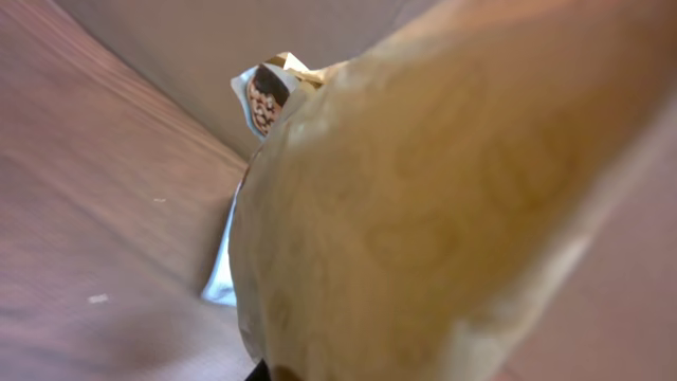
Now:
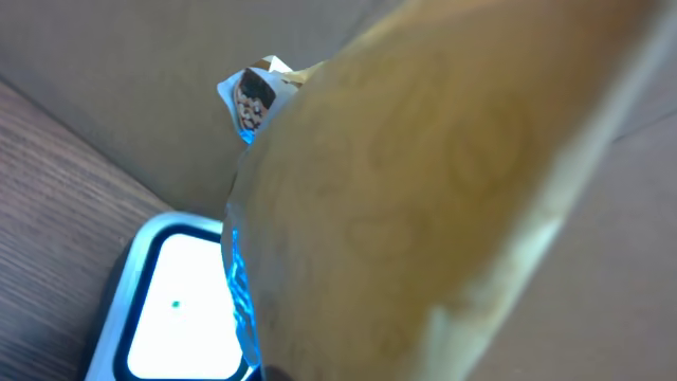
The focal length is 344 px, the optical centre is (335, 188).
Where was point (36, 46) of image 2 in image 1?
[187, 75]
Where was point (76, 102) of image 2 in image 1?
[207, 107]
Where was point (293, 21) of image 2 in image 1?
[330, 55]
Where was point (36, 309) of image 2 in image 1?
[195, 228]
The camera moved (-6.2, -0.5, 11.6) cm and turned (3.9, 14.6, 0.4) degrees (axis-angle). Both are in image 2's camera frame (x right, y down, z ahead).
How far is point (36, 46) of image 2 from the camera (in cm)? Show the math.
Match in image 1: (187, 75)
Lens distortion: small
Without the rotation = (187, 75) rotated by (-3.9, -14.6, -0.4) degrees = (72, 86)
Shift in y = 86 − 46 = 40 px
Pixels from centre = 86 − 188 = -102 px
Depth = (focal length × move down − pixels from centre × move ahead) ÷ shift = (344 × (-0.5) − (-102) × 11.6) ÷ 40 = (-172 − (-1183.2)) ÷ 40 = 1011.2 ÷ 40 = 25.3 cm
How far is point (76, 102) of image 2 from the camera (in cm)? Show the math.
Match in image 1: (207, 107)
Lens distortion: small
Without the rotation = (207, 107) rotated by (-3.9, -14.6, -0.4) degrees = (96, 123)
Shift in y = 123 − 102 = 21 px
Pixels from centre = 123 − 188 = -65 px
Depth = (focal length × move down − pixels from centre × move ahead) ÷ shift = (344 × (-0.5) − (-65) × 11.6) ÷ 21 = (-172 − (-754)) ÷ 21 = 582 ÷ 21 = 27.7 cm
